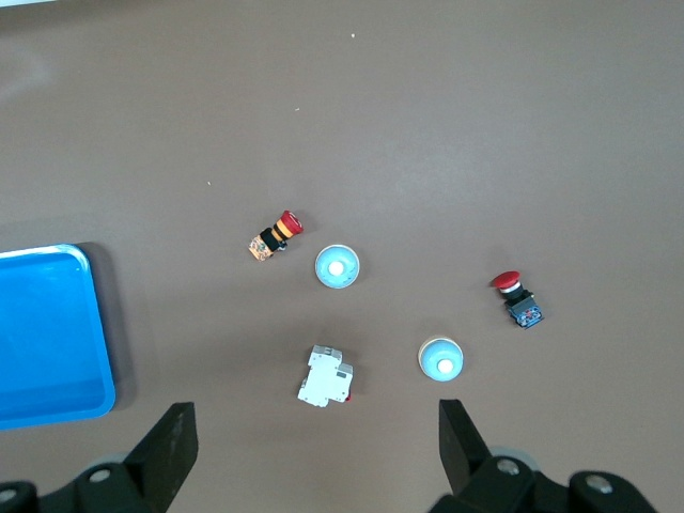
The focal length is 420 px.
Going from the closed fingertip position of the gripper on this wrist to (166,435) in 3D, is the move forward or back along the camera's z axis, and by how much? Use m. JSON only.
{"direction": "back", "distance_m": 0.039}

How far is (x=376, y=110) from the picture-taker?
583mm

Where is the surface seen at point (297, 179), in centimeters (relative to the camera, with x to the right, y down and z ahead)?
(-6.7, -11.4, 59.8)

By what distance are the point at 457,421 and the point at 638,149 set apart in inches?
24.29

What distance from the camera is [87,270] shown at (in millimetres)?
589

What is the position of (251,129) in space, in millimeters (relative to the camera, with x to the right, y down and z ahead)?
(-133, -184, 592)

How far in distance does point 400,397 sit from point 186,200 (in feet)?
1.422

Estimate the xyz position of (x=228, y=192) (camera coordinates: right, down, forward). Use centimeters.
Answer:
(-17.0, -9.5, 60.3)

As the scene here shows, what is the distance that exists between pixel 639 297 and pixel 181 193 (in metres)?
0.685

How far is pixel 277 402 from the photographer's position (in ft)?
2.075

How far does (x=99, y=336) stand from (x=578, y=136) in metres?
0.742

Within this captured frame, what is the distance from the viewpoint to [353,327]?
617 mm

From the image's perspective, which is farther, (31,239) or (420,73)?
(31,239)

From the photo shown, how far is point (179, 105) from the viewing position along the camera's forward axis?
0.592 meters

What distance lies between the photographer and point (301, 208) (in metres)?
0.602

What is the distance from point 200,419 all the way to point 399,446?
0.310 meters

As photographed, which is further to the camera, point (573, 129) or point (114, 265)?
point (114, 265)

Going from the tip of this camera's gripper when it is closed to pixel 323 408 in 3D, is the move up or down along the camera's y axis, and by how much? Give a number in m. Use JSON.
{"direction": "down", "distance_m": 0.171}

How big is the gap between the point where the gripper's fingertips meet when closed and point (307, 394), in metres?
0.453

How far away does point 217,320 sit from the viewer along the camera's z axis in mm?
623

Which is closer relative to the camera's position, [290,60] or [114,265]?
[290,60]

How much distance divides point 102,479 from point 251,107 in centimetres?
56.2

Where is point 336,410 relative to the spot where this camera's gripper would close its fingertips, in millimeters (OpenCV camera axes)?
(-2, 174, 467)

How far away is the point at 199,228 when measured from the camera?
0.610m

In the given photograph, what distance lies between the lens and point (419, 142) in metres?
0.585
